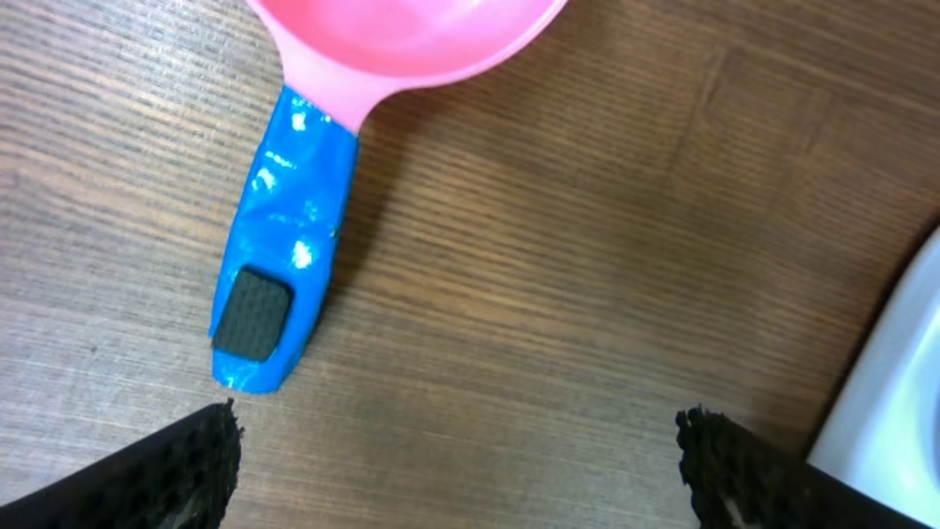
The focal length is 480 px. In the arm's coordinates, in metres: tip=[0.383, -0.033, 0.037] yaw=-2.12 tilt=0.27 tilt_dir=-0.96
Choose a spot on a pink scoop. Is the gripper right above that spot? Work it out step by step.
Pink scoop: pixel (367, 49)
Spot straight below the gripper: (451, 346)
Error right in the image ≈ -0.020 m
Error up in the image ≈ 0.079 m
Image right, in the arm's axes = (cos(yaw), sin(yaw)) = (cos(-2.12), sin(-2.12)) = (-0.522, -0.853)
Image up, in the arm's axes = (-sin(yaw), cos(yaw)) = (0.853, -0.522)
Move = error right × image right + error up × image up = -0.020 × (-0.522, -0.853) + 0.079 × (0.853, -0.522) = (0.078, -0.024) m
New position = tip + move = (0.383, -0.033) + (0.078, -0.024) = (0.461, -0.057) m
Length of the move = √(0.078² + (-0.024)²) = 0.082 m
Lined up (within 0.02 m)? 0.082 ≥ 0.02, so no
